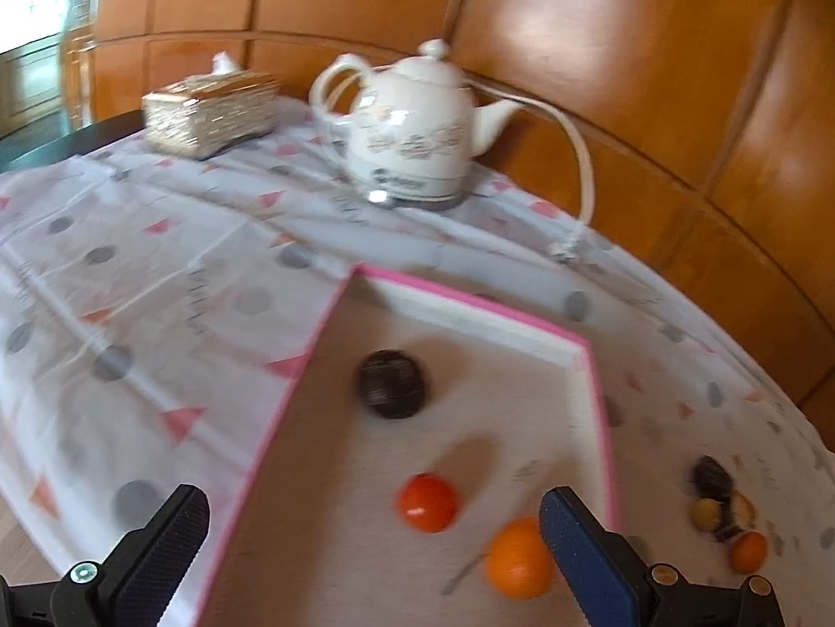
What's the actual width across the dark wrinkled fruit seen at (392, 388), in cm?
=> roughly 4 cm
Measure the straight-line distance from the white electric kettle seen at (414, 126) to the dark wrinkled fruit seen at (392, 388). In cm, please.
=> roughly 29 cm
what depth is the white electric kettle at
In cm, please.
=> roughly 34 cm
